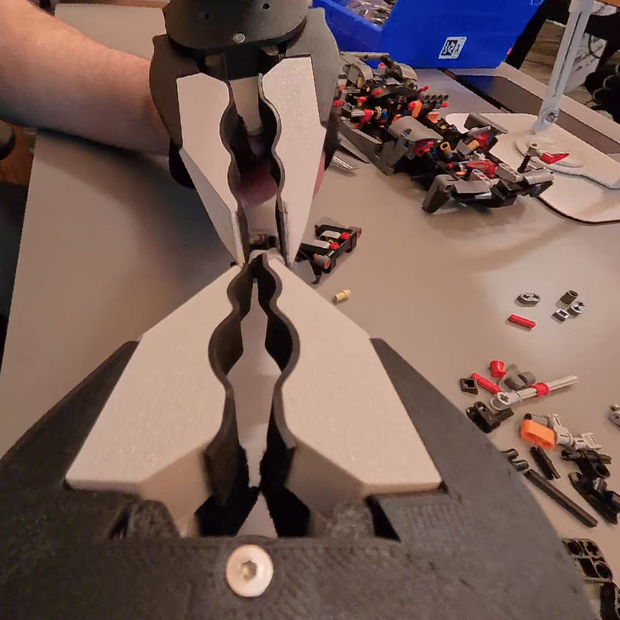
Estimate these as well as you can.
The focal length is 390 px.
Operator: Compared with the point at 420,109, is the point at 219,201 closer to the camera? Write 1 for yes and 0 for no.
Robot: 1
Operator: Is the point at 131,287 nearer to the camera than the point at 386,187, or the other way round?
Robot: the point at 131,287
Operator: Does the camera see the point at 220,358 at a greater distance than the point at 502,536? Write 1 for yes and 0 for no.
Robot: 1
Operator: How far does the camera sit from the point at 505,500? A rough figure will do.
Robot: roughly 7 centimeters
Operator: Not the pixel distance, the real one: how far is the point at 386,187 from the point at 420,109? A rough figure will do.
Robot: roughly 9 centimeters
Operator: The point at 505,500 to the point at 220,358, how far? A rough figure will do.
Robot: roughly 6 centimeters
